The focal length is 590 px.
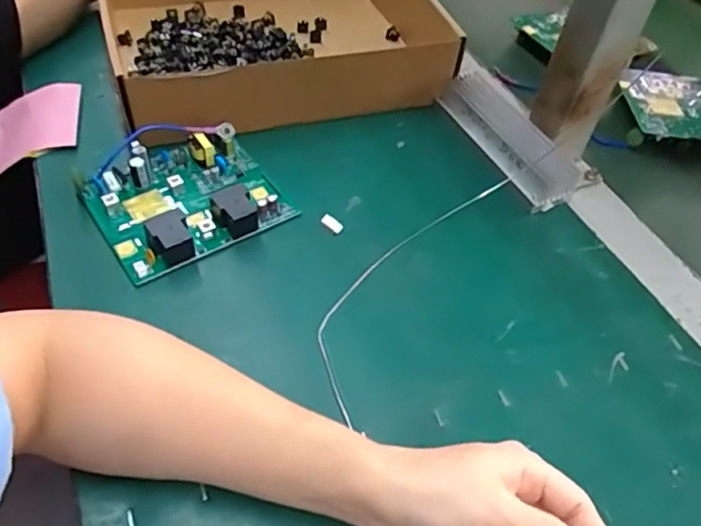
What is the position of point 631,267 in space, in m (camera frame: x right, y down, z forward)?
(0.214, 0.003, 0.446)

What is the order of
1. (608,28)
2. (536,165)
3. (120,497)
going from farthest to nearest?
1. (536,165)
2. (608,28)
3. (120,497)

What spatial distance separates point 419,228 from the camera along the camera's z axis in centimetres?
45.6

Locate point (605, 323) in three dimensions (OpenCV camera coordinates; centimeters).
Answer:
(17.7, 4.1, 40.8)

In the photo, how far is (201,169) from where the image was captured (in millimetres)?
465

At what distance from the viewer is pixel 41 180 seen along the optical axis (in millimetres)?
450

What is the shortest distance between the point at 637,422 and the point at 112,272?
35.2 cm

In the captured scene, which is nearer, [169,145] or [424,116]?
[169,145]

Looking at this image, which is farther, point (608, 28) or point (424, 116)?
point (424, 116)

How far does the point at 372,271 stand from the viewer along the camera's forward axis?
0.424 metres

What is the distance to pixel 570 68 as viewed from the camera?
455 mm

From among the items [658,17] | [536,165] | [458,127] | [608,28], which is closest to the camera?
[608,28]

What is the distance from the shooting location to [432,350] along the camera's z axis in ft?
1.264

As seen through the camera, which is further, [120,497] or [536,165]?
[536,165]

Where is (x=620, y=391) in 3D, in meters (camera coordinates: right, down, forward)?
(0.171, 0.081, 0.373)

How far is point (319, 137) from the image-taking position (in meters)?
0.515

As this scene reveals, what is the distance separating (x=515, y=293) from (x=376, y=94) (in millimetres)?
222

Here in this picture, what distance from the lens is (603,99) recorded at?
47.0 centimetres

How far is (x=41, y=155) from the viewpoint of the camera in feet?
1.541

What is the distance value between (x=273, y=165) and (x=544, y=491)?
323 mm

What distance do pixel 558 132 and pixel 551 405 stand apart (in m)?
0.237

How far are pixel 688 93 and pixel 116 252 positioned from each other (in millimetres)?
554

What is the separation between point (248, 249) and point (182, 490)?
0.173 m
